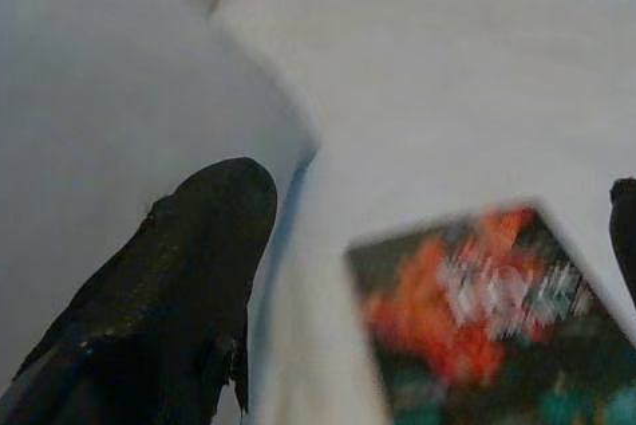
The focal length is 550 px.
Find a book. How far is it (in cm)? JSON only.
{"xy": [501, 351], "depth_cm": 31.1}
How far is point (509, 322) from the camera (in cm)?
32.8
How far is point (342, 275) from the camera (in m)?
0.367
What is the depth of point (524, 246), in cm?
38.5
